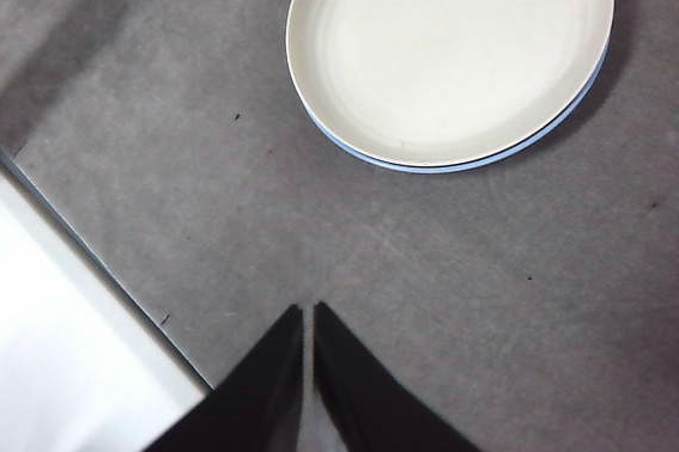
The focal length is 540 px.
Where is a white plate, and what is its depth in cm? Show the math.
Pixel: (452, 25)
Opposite edges: (286, 40), (608, 40)
Size in pixels = 608 - 286 = 322 px
Real size ≈ 19.9 cm
Distance from the camera = focal length × real size / size in pixels = 540 × 19.9 / 322 = 33.4 cm
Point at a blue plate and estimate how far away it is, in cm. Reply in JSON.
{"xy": [471, 166], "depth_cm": 32.2}
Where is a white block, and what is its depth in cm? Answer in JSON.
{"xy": [22, 361], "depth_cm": 40.3}
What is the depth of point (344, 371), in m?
0.09
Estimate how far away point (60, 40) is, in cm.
50.2
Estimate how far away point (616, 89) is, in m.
0.33
